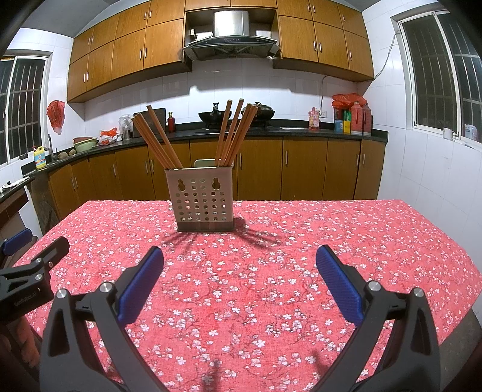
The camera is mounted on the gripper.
1. The perforated utensil holder less wide than 60 mm?
A) No B) Yes
A
